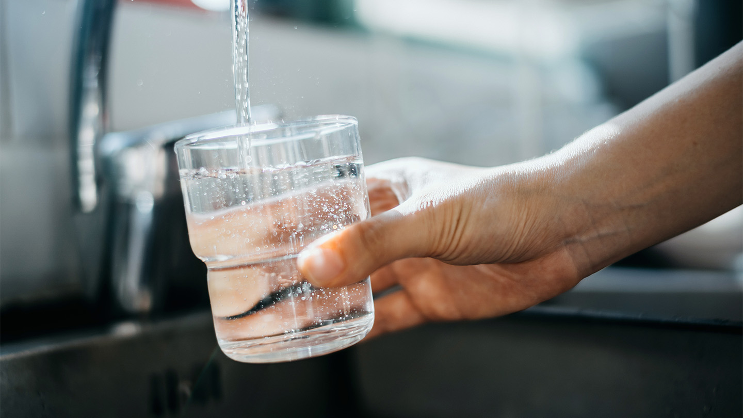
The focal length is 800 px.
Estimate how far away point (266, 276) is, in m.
0.33
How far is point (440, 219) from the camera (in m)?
0.35
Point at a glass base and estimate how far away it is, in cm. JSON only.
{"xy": [300, 342], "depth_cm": 32.7}
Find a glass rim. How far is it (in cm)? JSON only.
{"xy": [265, 128], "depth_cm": 31.4}
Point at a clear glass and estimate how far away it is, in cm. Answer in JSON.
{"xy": [275, 231], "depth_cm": 32.4}
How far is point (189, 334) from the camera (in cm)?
47.2
